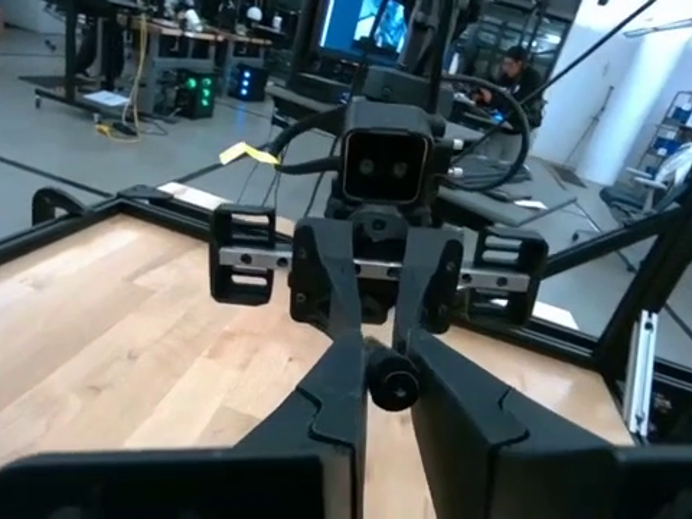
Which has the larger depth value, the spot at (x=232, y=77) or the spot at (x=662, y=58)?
spot at (x=232, y=77)
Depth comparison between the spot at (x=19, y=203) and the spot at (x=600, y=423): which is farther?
spot at (x=19, y=203)
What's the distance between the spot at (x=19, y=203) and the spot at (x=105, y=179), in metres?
0.60
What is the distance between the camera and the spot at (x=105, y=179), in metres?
2.96
